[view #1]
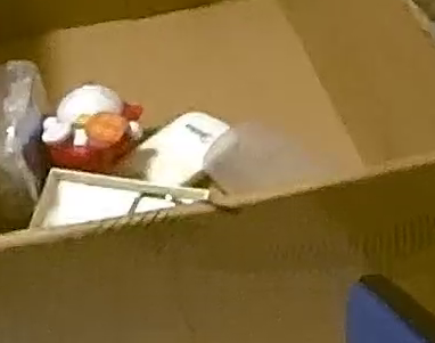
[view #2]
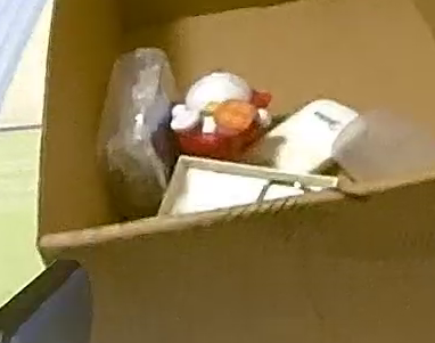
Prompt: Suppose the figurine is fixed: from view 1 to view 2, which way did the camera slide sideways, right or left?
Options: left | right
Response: left

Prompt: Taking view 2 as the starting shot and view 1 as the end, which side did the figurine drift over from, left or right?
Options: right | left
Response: right

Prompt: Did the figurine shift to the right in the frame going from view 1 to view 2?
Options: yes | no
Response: yes

